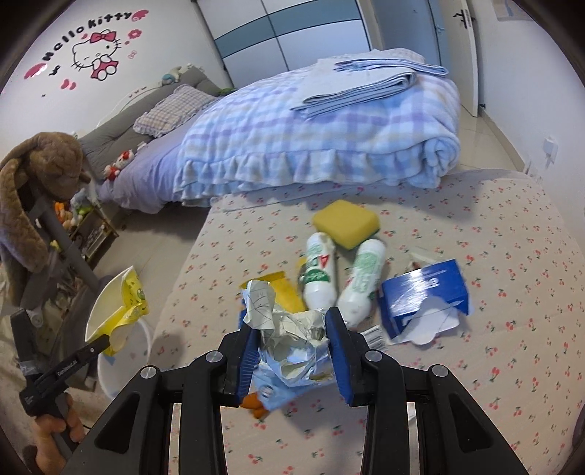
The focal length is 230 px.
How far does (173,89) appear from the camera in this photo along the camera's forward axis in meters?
1.376

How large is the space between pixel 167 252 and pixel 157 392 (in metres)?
1.089

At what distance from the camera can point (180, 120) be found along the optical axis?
50.60 inches

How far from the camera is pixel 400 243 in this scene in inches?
11.57

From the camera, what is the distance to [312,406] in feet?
0.662

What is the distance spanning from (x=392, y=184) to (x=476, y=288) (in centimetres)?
21.7

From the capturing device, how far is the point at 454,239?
0.267 m

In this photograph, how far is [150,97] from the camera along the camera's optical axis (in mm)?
1259

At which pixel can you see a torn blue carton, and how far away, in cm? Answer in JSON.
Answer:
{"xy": [426, 299], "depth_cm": 20.4}

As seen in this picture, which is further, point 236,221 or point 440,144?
point 236,221

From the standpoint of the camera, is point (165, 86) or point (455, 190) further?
point (165, 86)

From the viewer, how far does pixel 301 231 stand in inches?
14.16

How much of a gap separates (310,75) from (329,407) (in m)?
0.569

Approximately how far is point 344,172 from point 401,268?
17.1 cm

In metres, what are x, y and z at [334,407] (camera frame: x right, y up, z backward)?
(0.041, -0.156, -0.194)

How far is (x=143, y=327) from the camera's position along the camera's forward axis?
336 millimetres

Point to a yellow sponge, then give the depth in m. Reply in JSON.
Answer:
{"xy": [346, 223], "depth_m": 0.303}

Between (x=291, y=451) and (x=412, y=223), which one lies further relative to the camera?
(x=412, y=223)

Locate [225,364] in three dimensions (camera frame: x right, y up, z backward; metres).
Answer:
(-0.025, -0.039, -0.073)
